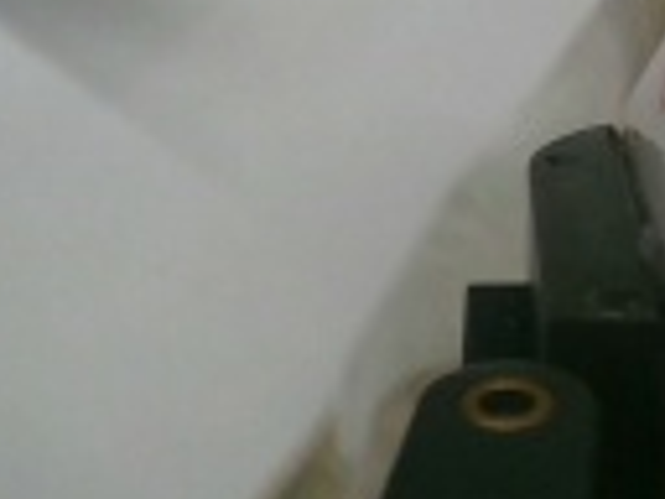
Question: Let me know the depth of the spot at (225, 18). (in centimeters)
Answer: 28.2 cm

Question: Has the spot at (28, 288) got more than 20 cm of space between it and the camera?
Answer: Yes

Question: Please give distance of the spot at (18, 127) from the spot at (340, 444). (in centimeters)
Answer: 11.7 cm

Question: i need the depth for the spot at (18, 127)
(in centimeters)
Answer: 28.5 cm

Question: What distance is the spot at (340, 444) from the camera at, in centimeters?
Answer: 22.7 cm

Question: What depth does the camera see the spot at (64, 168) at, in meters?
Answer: 0.276 m

